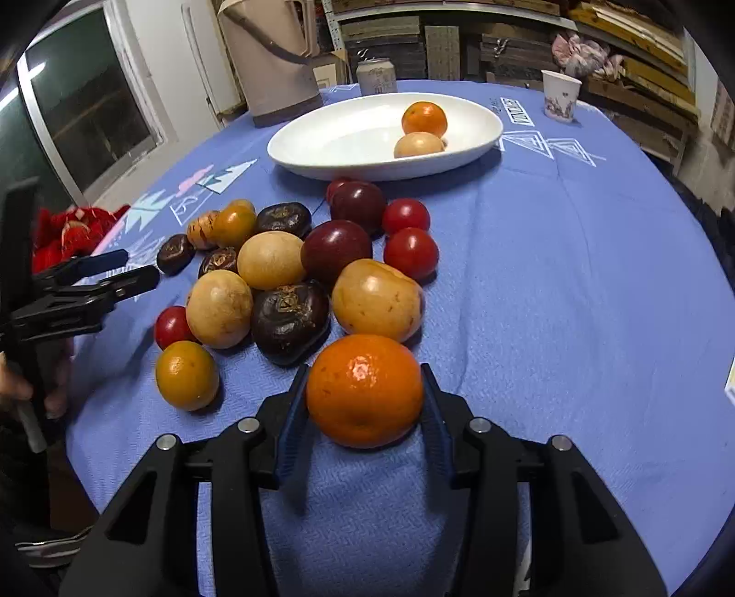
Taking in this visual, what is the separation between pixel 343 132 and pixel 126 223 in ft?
1.255

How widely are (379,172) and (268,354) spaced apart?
5.91 inches

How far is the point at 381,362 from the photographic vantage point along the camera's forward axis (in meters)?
0.095

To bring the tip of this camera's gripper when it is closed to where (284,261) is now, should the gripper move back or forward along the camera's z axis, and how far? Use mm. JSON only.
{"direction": "forward", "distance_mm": 28}

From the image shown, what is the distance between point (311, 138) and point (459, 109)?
0.638ft

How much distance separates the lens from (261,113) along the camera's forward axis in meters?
0.451

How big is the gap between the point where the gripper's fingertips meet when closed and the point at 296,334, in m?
0.039

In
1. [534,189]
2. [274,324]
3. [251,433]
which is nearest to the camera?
[251,433]

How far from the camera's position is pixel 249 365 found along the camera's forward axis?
0.148 meters

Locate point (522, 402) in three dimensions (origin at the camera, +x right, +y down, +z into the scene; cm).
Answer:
(7.2, 4.6, 10.8)

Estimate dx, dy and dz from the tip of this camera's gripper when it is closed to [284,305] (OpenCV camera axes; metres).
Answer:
(-0.042, -0.035, 0.014)

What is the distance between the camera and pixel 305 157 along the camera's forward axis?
28.3 centimetres

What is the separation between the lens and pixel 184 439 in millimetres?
123

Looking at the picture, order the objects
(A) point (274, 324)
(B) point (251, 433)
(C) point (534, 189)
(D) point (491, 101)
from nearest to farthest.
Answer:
(B) point (251, 433), (A) point (274, 324), (C) point (534, 189), (D) point (491, 101)

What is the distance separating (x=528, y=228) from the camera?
0.569ft

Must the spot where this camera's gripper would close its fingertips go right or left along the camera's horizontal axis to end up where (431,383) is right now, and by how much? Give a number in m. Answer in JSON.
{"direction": "right", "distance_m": 0.024}

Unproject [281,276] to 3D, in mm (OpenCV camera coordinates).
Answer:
(-47, -15, 157)

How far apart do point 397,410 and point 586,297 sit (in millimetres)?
135

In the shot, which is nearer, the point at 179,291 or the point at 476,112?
the point at 179,291

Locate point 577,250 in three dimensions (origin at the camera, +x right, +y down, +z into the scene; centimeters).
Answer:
(15.0, -3.7, 15.3)

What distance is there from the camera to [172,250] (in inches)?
8.28

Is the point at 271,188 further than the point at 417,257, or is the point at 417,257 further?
the point at 271,188

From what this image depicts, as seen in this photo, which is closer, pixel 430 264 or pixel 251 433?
pixel 251 433

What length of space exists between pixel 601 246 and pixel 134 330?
38.2cm

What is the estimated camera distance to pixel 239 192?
0.931 feet

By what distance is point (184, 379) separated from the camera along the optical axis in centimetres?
11.5

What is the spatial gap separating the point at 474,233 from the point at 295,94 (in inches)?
19.01
